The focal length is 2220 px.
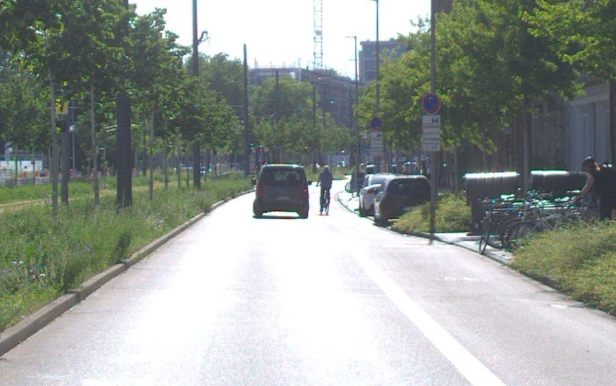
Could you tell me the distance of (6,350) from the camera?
688 inches

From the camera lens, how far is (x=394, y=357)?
1899 cm

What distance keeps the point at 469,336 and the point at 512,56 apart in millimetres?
35375

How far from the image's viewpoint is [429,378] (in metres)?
17.0

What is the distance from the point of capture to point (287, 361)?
18428mm

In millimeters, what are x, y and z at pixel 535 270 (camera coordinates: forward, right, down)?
(35485, 3636, 1236)

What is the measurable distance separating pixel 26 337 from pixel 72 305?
4.25 m

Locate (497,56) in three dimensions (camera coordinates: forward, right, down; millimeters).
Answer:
(56792, 4857, -3452)

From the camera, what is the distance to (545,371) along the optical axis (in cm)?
1799

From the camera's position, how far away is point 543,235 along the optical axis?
129ft

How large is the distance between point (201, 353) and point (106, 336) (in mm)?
1676

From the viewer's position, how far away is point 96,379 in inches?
647

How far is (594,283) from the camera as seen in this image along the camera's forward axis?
2863 centimetres

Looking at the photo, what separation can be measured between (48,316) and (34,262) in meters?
4.60

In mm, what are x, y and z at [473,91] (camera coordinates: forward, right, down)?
(65623, 4876, -2964)

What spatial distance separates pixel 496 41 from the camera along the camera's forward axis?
57.0 metres
